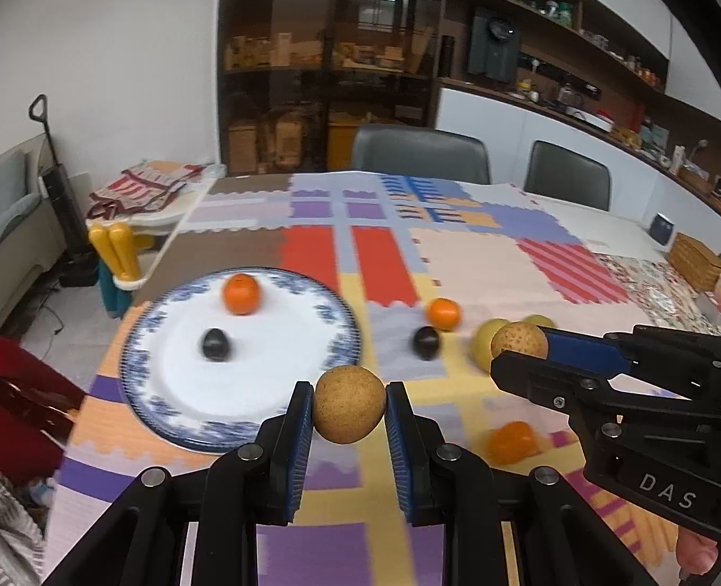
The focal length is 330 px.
From where the picture was taken, the plate at 182,409 is about 21.3 cm away.
The depth of the small brown fruit at 348,410 is 10.3 cm.
The distance between the camera and the spot at pixel 168,169 comes out to 127.0 cm.
